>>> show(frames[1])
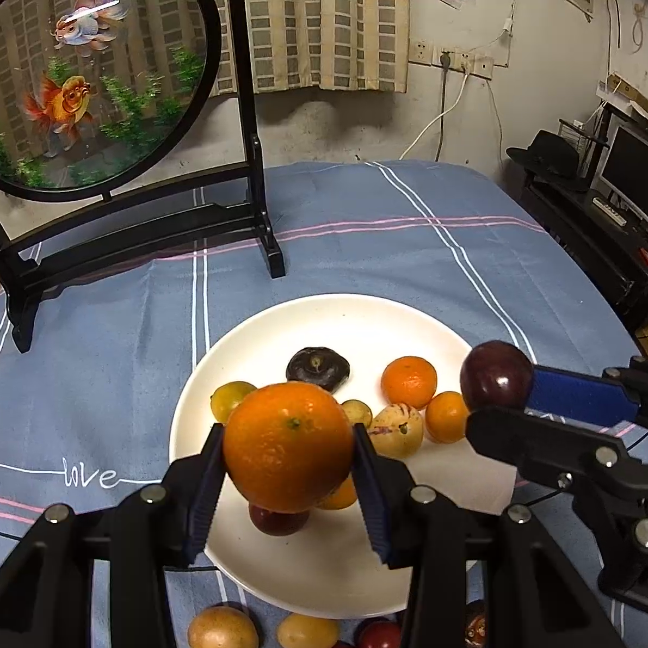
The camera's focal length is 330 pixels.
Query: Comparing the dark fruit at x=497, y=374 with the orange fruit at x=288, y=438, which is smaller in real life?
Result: the dark fruit
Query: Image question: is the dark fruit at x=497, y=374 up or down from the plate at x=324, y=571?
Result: up
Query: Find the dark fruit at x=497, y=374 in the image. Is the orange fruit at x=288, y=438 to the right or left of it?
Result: left
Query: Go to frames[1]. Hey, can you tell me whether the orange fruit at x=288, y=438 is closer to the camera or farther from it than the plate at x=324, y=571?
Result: closer
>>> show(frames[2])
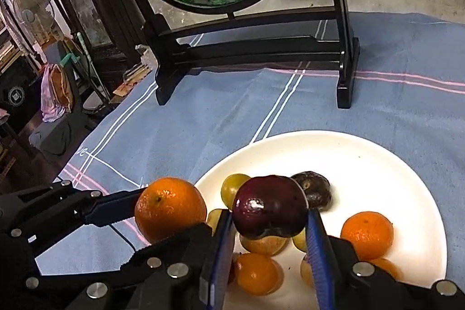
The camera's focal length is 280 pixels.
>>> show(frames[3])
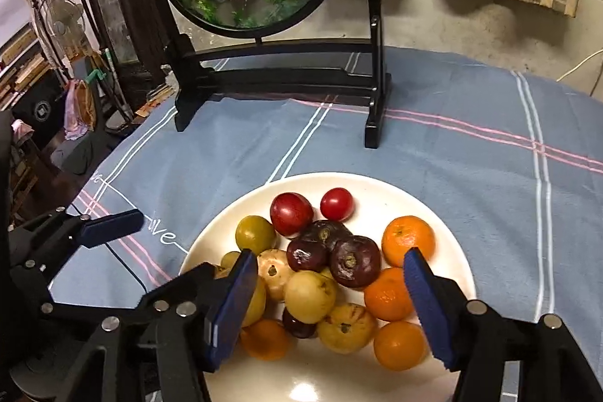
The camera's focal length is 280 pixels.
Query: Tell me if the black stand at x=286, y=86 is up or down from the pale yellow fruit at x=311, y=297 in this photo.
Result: up
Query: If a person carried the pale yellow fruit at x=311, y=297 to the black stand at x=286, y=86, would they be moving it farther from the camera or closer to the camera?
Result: farther
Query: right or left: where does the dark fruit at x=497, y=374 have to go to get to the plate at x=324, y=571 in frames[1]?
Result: left
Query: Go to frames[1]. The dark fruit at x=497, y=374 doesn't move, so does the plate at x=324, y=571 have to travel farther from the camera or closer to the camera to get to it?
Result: closer
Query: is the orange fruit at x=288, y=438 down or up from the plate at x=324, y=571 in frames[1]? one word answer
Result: up
